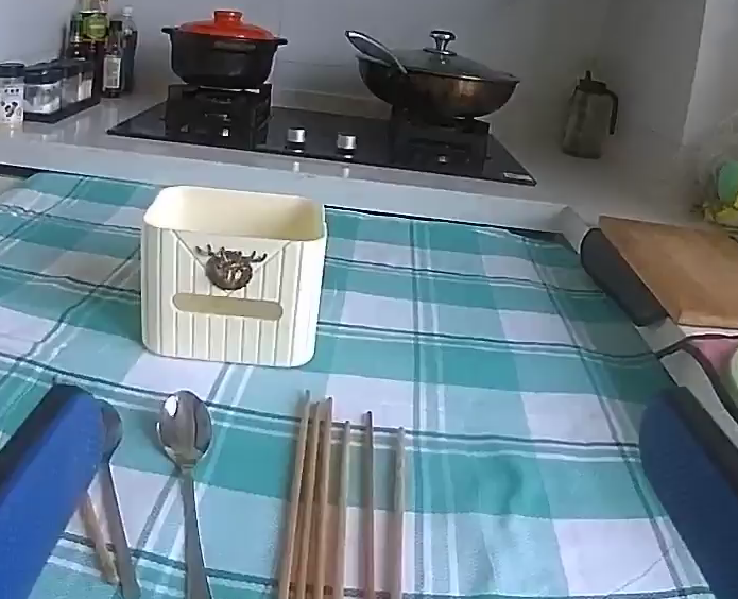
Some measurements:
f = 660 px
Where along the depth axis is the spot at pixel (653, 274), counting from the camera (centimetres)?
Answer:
69.6 centimetres
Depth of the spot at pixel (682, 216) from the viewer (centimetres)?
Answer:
102.1 centimetres
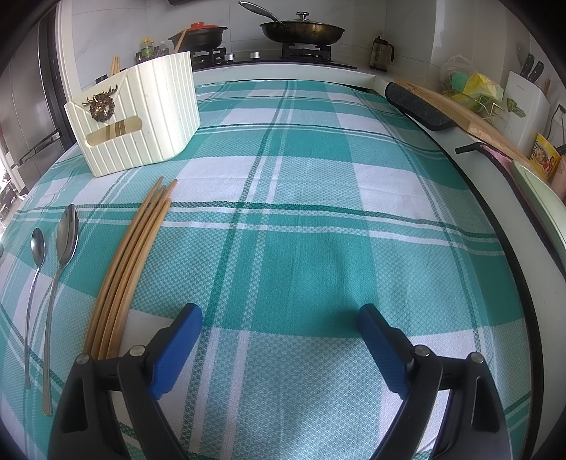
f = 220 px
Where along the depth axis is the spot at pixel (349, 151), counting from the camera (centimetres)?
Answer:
22.1 centimetres
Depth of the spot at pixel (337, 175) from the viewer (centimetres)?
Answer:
19.1 centimetres
